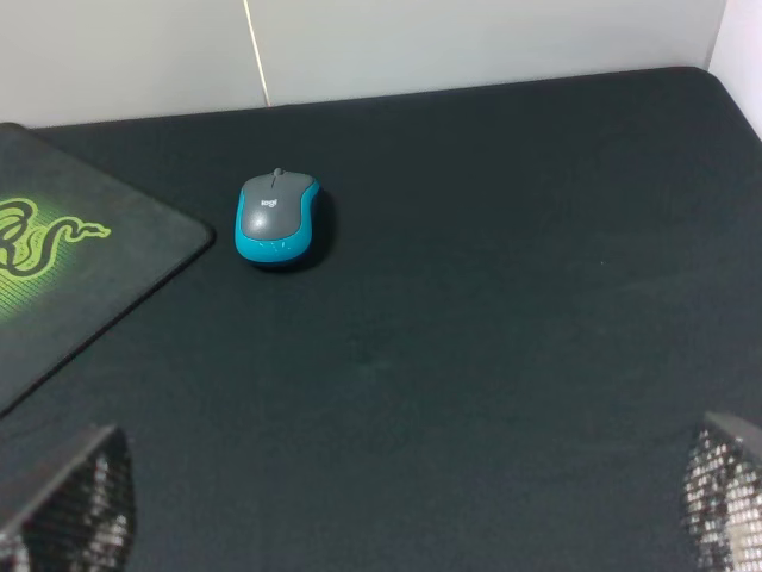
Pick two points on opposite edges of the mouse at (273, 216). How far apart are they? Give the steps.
Real size ≈ 5.5 cm
Endpoints: (237, 211), (312, 222)
Size in the image = √((312 - 237)² + (222 - 211)²) = 76 px
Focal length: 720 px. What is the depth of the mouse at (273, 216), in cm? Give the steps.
Depth = focal length · real size / size in the image = 720 · 5.5 / 76 = 52.1 cm
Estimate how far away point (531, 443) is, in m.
0.399
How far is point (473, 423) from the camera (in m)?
0.410
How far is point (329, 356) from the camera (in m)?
0.450
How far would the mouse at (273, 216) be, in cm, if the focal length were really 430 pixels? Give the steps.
Depth = focal length · real size / size in the image = 430 · 5.5 / 76 = 31.1 cm
